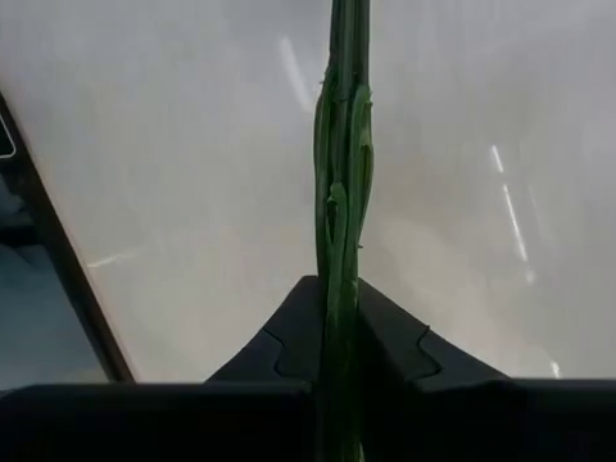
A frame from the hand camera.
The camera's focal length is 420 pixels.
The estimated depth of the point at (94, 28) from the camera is 0.244 m.
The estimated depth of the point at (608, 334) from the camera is 0.234 m.
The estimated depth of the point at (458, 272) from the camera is 0.241 m.
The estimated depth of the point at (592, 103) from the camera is 0.210 m.
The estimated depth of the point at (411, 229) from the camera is 0.240 m.
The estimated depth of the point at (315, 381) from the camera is 0.058 m.
